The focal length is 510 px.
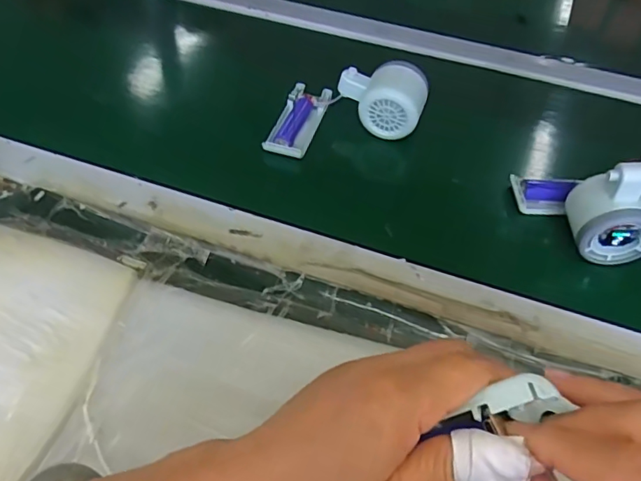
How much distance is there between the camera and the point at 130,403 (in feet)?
1.072

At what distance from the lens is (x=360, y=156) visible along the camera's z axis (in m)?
0.545

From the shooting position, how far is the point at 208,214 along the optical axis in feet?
1.408

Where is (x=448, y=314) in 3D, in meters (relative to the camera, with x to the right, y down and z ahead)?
(0.095, 0.055, 0.381)

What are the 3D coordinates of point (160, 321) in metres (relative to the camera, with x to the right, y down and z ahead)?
(-0.113, 0.057, 0.360)

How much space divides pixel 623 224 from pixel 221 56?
0.921m

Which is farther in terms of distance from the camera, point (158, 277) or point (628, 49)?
point (628, 49)

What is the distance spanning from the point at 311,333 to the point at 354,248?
0.085m

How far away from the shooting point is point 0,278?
14.57 inches

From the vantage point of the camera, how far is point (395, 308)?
38.0cm

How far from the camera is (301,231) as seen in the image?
422 mm

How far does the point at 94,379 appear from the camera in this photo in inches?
13.18

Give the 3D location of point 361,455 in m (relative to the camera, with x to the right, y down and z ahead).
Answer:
(0.015, 0.077, 0.183)

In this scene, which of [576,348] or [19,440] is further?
[576,348]

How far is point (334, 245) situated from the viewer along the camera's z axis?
1.359ft

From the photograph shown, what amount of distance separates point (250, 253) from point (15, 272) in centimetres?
17.1

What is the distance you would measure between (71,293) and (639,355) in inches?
16.30

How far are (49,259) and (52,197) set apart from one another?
0.074 meters

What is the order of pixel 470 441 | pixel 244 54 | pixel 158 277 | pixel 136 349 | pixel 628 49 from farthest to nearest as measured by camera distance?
pixel 244 54 → pixel 628 49 → pixel 158 277 → pixel 136 349 → pixel 470 441

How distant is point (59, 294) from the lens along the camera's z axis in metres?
0.367

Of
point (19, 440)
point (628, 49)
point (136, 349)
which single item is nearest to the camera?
point (19, 440)

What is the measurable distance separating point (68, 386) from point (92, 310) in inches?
2.16

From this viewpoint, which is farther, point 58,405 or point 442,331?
point 442,331
